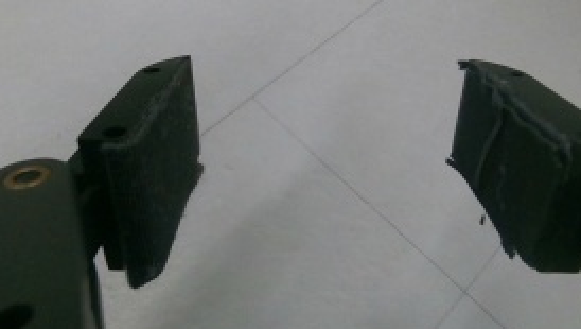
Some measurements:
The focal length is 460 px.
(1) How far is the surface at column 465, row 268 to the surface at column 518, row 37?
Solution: 3.9 in.
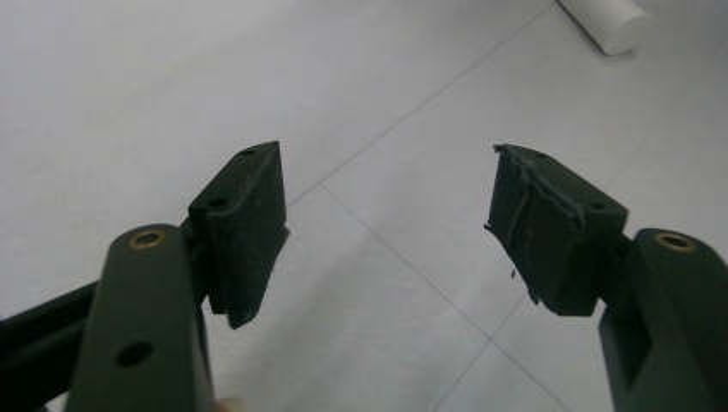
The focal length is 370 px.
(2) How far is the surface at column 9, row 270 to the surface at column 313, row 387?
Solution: 4.8 in.
